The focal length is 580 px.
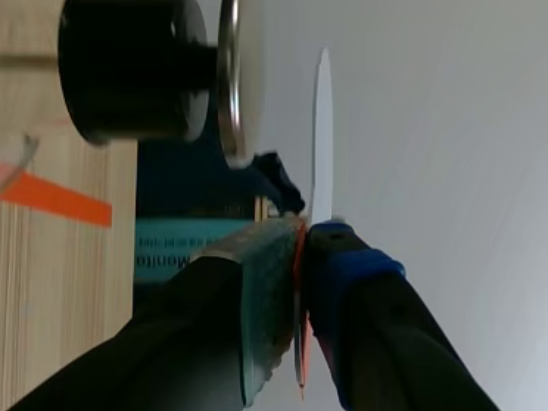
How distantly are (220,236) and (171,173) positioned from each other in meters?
0.085

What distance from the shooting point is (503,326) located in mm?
1313

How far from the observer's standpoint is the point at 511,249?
1.158 meters

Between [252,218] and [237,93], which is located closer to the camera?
[237,93]

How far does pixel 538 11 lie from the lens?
2.827 feet

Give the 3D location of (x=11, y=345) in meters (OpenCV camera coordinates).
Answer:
(-0.146, 0.079, 0.342)

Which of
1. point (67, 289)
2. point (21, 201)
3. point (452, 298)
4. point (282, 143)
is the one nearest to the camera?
point (21, 201)

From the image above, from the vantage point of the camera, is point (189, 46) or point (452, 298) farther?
point (452, 298)

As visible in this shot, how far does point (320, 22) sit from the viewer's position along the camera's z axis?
0.906 meters

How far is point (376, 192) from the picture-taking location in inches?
43.19

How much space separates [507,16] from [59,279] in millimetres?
772

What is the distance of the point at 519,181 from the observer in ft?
3.449

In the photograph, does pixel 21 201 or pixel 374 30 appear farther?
pixel 374 30

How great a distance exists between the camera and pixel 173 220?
63.1cm

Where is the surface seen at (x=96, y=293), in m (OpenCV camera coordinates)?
(-0.135, 0.069, 0.465)

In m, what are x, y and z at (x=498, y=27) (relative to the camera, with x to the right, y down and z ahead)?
(0.355, -0.284, 0.882)

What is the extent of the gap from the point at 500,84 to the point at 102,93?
923 mm

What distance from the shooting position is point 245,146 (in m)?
0.137

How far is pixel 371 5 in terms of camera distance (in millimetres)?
884

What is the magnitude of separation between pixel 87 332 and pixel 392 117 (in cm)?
69.2

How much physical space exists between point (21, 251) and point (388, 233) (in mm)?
892

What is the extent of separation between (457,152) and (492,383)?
76.4 centimetres

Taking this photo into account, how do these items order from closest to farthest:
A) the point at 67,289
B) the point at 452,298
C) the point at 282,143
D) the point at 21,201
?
the point at 21,201
the point at 67,289
the point at 282,143
the point at 452,298
